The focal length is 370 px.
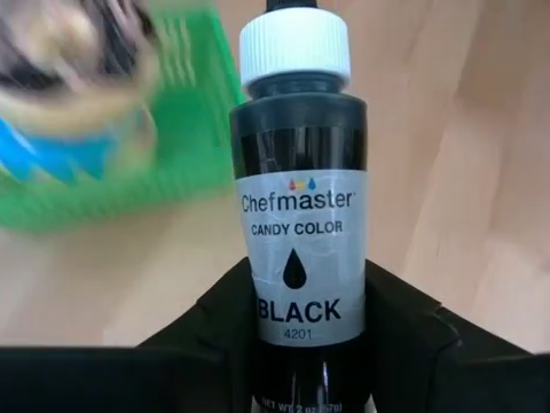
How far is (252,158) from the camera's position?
0.076m

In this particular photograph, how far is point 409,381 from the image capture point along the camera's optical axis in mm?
68

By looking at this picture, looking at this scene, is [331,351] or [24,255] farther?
[24,255]

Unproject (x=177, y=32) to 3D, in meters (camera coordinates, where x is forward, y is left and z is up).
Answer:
(0.208, 0.055, 0.097)

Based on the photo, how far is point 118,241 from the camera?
0.209m

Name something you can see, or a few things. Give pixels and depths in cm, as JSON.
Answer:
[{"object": "small black bottle", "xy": [300, 218], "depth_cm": 7.3}, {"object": "green basket", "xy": [73, 196], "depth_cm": 18.2}]

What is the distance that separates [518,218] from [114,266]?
0.258m

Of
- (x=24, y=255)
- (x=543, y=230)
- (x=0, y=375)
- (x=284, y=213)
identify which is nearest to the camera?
(x=0, y=375)

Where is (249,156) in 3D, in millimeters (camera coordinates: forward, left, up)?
(76, 5, 10)

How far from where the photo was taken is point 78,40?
0.151 meters

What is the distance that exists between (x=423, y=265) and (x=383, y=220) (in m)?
0.036

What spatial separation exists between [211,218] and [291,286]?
0.505 feet

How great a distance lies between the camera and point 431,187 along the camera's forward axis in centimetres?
25.1

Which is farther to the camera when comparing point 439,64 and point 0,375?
point 439,64

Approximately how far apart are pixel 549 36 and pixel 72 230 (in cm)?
41.5

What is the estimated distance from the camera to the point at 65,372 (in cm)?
3.5

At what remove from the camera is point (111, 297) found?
7.74 inches

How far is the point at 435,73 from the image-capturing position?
0.295m
